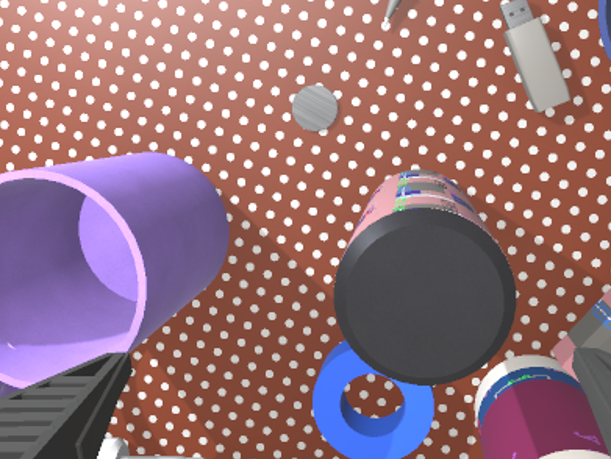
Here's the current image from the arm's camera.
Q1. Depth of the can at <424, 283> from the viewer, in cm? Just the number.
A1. 17.7

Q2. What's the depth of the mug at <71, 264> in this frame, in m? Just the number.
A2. 0.323

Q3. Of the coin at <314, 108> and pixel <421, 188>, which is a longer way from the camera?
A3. coin at <314, 108>

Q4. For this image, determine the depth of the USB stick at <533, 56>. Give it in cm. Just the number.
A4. 27.4

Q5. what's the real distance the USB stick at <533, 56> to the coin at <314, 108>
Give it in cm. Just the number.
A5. 10.6

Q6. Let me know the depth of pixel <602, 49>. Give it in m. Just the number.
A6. 0.277

